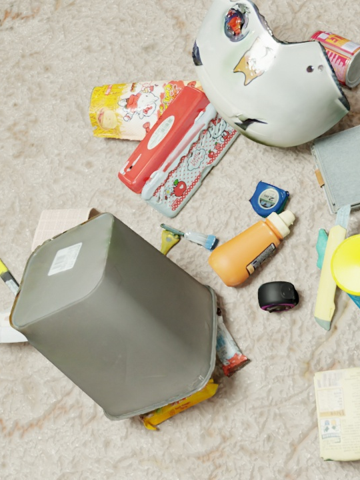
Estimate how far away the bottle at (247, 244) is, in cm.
93.2
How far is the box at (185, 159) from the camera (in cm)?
102.4
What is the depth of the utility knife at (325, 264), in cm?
87.3
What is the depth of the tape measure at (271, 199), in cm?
96.5
